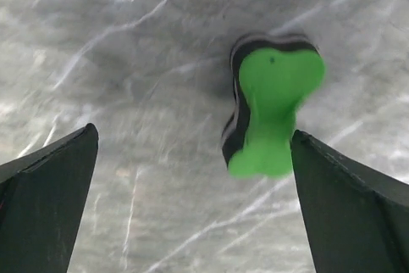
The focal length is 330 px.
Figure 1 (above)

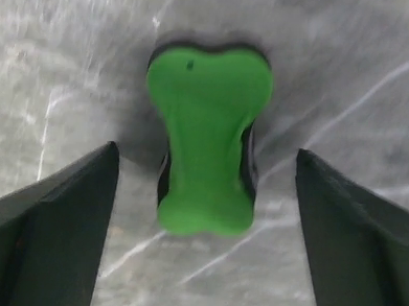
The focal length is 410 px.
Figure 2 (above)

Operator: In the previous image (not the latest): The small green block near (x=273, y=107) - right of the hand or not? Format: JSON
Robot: {"estimate": true}
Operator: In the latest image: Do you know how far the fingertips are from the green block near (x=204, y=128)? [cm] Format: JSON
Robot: {"estimate_cm": 2.7}
